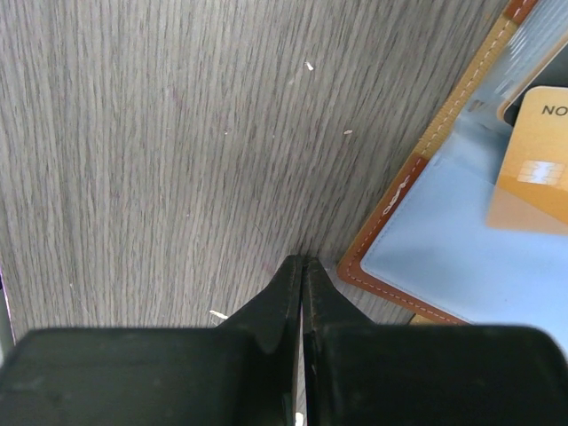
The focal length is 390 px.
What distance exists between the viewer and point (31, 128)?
0.444ft

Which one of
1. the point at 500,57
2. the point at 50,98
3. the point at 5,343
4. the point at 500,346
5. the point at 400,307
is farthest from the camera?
the point at 5,343

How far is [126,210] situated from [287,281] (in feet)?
0.241

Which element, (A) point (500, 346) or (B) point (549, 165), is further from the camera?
(B) point (549, 165)

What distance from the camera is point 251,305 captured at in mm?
95

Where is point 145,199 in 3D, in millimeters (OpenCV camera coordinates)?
(-51, -5, 145)

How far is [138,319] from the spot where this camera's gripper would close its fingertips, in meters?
0.084

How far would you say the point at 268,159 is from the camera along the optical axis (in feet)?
0.429

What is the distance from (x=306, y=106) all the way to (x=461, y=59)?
0.155 feet

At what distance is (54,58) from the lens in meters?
0.122

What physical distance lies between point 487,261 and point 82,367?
13.1 cm

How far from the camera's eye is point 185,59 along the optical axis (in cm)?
11.7

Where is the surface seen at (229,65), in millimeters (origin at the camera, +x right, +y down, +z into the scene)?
(-16, -44, 117)

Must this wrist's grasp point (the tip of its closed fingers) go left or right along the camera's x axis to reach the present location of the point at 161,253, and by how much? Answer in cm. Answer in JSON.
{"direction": "left", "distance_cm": 5.5}

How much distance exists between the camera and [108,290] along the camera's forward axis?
17.1 cm

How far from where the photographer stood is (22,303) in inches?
7.13

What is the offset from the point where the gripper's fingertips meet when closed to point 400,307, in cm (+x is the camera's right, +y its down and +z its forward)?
(4.2, 2.0, 0.8)

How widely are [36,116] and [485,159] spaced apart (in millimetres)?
146

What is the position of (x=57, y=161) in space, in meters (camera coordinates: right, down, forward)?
(-0.080, -0.018, 0.141)

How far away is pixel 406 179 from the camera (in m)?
0.126

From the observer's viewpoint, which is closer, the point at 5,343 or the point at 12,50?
the point at 12,50

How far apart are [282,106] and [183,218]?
2.28 inches

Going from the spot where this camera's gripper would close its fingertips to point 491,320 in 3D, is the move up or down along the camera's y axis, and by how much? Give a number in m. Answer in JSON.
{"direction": "down", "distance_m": 0.021}

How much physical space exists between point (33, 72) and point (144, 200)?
5.2cm

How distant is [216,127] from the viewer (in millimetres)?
127

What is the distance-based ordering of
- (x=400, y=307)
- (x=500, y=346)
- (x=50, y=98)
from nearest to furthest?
(x=500, y=346)
(x=50, y=98)
(x=400, y=307)

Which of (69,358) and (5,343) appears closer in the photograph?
(69,358)
